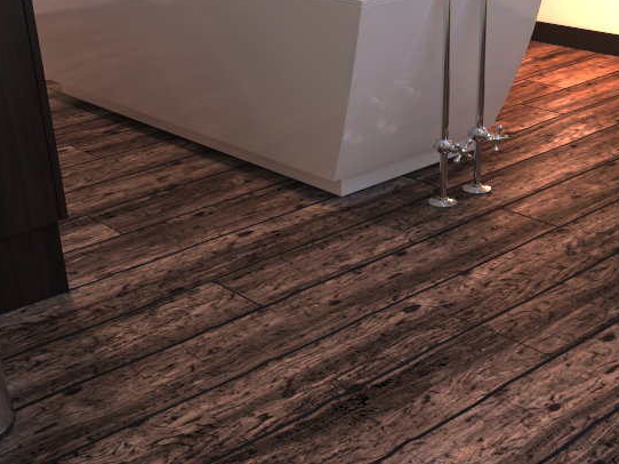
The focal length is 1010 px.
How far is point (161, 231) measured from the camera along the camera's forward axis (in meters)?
2.93

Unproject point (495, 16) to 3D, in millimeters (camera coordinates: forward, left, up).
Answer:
(3020, -555, 644)

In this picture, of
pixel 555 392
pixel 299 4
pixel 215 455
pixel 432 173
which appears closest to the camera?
pixel 215 455

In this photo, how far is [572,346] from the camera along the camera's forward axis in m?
2.26

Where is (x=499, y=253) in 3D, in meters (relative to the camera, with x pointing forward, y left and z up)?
(2.72, -0.51, -0.06)

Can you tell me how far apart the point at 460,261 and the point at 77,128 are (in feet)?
5.93

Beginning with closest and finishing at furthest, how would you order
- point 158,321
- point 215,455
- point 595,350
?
point 215,455 < point 595,350 < point 158,321

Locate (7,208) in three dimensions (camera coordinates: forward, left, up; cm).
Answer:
(238, 71, 6)

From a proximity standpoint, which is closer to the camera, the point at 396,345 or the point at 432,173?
the point at 396,345

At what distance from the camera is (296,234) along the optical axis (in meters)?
2.87

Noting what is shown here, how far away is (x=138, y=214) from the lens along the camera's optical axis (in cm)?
305

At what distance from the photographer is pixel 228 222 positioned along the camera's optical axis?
2.97 metres

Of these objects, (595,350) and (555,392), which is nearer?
(555,392)

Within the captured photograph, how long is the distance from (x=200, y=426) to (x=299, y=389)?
23cm

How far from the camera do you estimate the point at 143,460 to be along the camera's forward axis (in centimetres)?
194

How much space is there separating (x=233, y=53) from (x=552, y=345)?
1.40 meters

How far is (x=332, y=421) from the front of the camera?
203 centimetres

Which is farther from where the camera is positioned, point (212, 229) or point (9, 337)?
point (212, 229)

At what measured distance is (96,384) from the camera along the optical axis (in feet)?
7.17

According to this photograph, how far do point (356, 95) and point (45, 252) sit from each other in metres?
0.93

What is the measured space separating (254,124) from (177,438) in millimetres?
1395

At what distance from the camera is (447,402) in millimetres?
2079

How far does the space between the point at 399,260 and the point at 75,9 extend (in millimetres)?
1773
